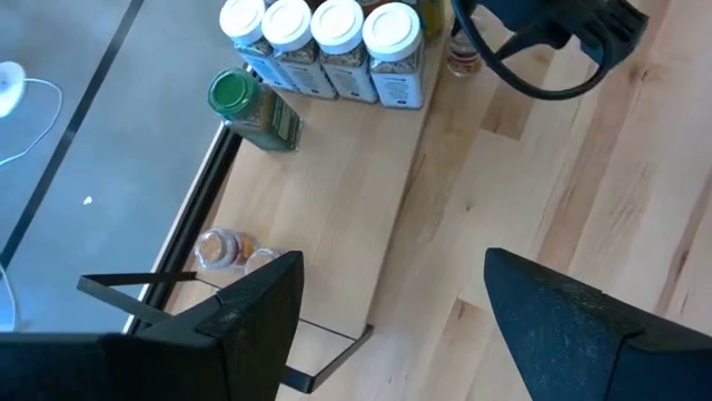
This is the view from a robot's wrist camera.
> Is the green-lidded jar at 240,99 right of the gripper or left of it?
left
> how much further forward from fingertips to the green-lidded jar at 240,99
21.0 centimetres
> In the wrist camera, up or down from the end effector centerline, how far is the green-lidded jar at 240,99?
up 3.5 centimetres
